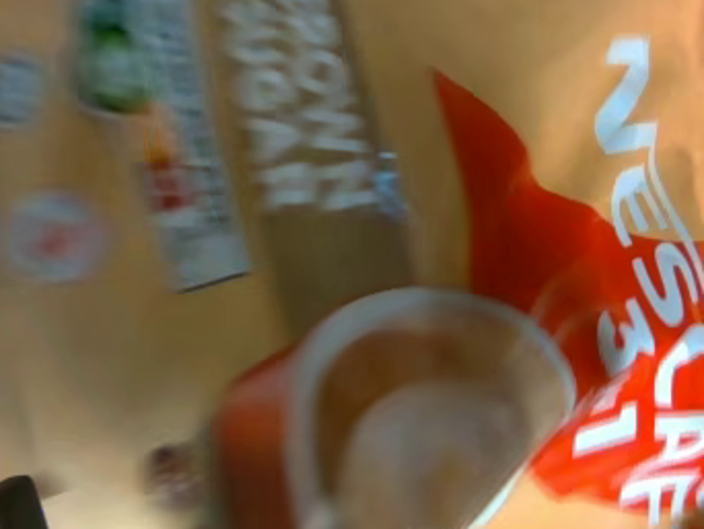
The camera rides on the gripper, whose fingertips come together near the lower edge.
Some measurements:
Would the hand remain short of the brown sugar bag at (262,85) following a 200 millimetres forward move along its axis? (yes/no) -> no
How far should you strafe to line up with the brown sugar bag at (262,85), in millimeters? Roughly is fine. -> 36 to the left
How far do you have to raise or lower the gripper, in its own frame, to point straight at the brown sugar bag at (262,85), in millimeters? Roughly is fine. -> 43 up
